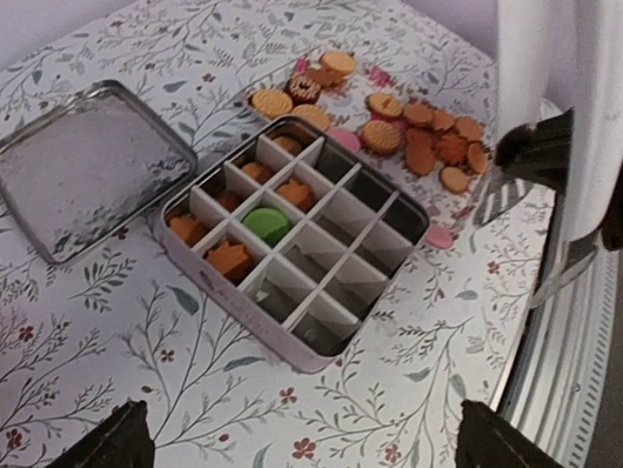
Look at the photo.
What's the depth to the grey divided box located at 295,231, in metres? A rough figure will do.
Depth: 0.33 metres.
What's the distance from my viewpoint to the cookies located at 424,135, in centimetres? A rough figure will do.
Somewhere near 49 centimetres.
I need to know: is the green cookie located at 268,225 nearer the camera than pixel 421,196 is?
yep
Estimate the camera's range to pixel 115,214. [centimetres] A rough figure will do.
Pixel 115,214 sits about 35 centimetres away.
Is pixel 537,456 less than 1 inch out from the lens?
nope
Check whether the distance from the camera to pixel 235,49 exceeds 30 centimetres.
yep
